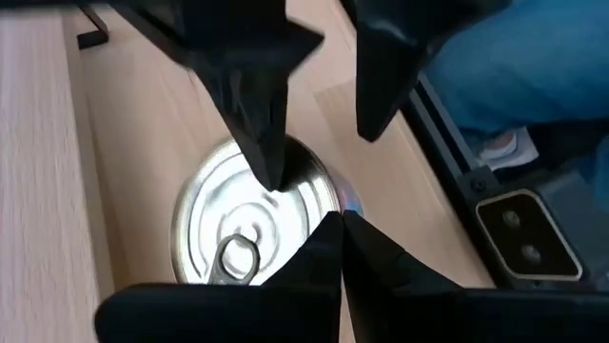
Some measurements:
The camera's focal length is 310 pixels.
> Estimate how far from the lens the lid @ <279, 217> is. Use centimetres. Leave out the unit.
12.1
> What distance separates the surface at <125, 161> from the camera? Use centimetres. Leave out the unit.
18.9
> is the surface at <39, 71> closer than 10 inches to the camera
yes
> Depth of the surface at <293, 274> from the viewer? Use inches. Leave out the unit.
2.4
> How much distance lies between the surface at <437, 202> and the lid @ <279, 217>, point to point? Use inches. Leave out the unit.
4.4
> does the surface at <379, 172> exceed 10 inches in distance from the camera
no
